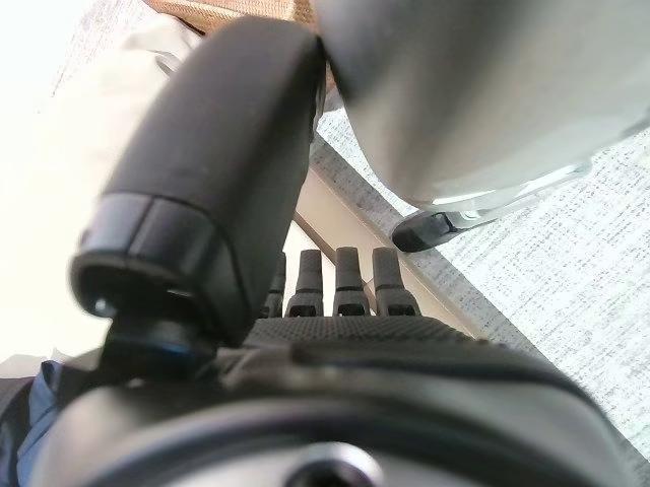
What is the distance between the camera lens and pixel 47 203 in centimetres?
38.9

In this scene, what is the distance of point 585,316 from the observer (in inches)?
20.11

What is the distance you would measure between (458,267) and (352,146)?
1.107 ft

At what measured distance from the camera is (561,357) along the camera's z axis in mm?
533

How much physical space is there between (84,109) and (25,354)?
1.062 feet

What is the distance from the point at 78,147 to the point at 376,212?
533 millimetres

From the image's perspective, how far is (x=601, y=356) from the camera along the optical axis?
511mm

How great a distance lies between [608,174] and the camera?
1.583 ft

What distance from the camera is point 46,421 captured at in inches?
12.14

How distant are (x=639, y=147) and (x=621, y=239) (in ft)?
0.476

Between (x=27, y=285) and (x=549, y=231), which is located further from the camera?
(x=549, y=231)

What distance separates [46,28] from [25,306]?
1.539m

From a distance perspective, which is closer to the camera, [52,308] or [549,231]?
[52,308]

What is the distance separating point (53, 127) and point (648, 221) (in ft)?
2.914

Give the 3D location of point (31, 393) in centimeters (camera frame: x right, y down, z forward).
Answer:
(-28.4, 16.1, 32.3)

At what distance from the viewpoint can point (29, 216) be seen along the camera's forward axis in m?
0.394

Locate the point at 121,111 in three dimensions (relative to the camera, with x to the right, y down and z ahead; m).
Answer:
(-0.249, -0.182, 0.430)

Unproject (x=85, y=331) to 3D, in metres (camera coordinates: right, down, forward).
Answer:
(-0.235, 0.099, 0.339)

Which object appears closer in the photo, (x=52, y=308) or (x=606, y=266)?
(x=52, y=308)

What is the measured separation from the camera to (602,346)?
50.9cm

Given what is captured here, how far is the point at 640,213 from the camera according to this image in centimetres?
47.1
